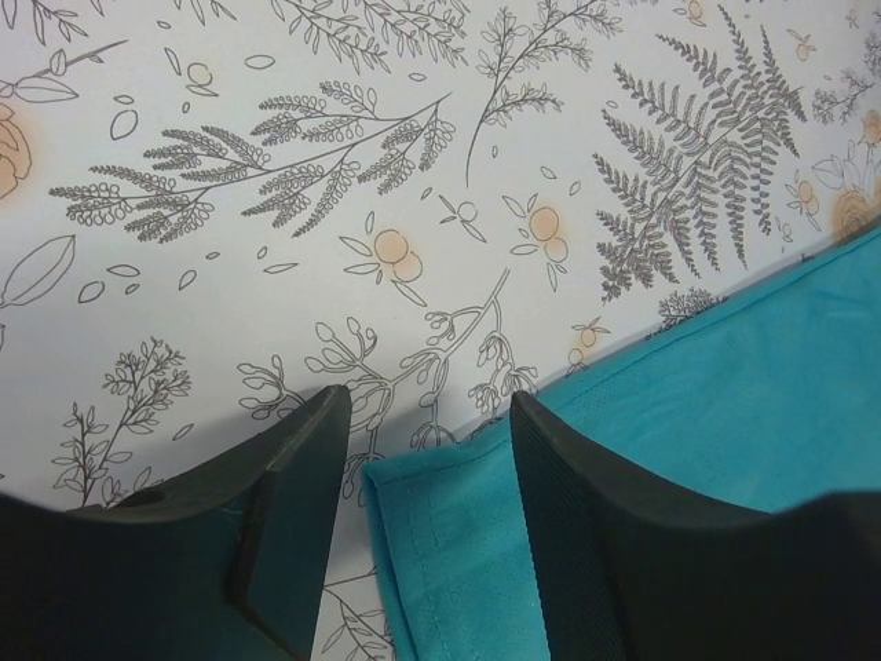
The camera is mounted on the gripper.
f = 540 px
Straight-line range from the fingertips to the teal cloth at (748, 405): 6 inches.
